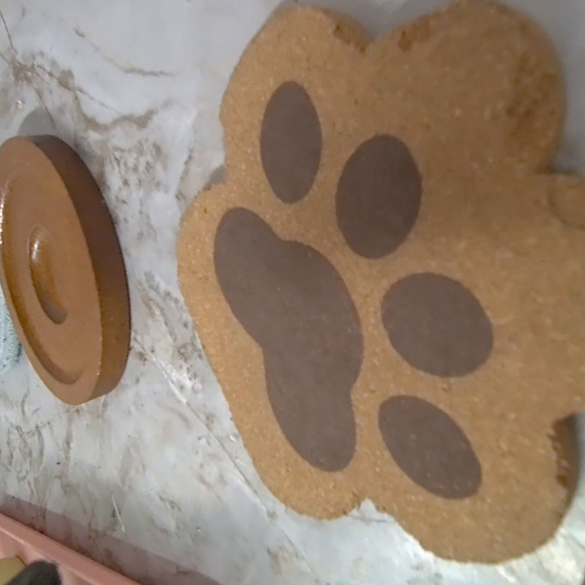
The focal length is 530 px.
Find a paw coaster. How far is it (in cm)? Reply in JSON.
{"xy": [429, 293], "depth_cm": 10.6}
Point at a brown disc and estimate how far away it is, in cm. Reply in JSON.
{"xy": [61, 266], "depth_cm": 22.1}
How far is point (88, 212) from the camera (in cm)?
19.2
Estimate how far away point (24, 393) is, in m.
0.32
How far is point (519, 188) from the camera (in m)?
0.09
